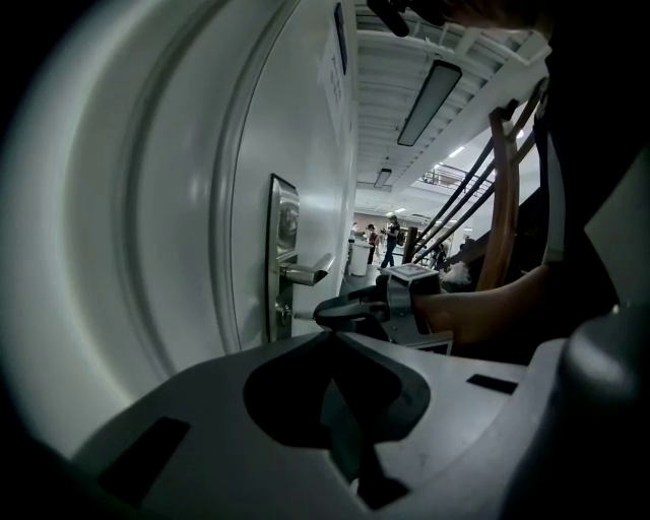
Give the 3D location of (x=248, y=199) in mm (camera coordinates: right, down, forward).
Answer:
(-76, -56, 134)

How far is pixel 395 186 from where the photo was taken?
12.977 ft

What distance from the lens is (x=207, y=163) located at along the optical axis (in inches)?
2.86

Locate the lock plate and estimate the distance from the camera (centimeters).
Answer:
(283, 253), 20.3 centimeters

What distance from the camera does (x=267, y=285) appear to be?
0.190m

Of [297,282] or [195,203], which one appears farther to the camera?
[297,282]

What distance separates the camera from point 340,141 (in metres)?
0.553

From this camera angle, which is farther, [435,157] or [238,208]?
[435,157]

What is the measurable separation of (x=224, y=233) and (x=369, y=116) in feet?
7.774

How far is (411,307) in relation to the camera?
0.540 feet

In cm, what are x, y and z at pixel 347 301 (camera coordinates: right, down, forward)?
(3.1, 6.5, 21.9)

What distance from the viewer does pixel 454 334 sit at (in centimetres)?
13.3

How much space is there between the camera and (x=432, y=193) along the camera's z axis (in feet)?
12.780

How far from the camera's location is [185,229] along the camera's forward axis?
6.8 cm

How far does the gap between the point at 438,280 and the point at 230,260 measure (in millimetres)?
265

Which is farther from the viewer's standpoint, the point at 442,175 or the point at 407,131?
the point at 442,175

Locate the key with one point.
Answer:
(291, 314)

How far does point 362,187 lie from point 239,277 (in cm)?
485.8

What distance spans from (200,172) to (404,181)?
4207 millimetres
